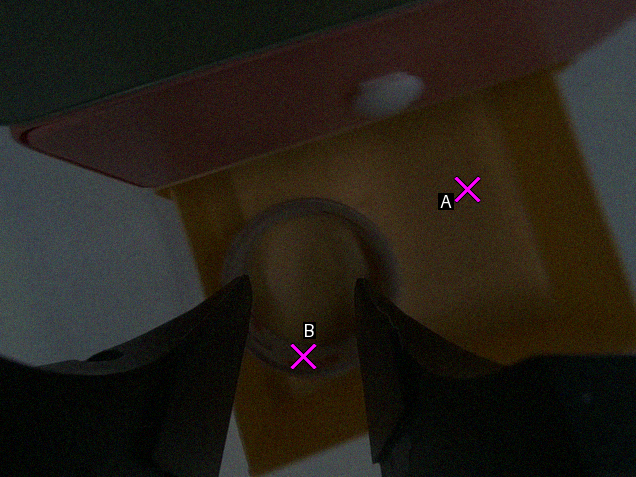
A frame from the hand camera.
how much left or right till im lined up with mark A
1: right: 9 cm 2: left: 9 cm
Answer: 1
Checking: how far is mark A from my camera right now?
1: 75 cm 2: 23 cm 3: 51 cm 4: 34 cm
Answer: 2
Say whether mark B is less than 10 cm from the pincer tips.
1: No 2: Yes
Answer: 2
